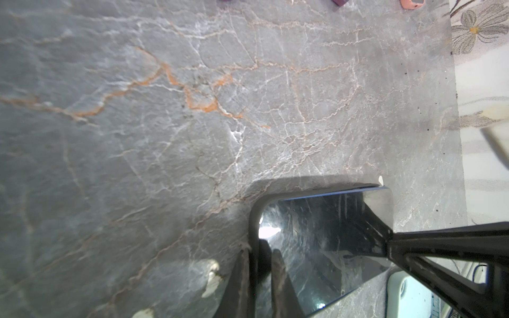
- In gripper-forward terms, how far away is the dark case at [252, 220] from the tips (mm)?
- 11 mm
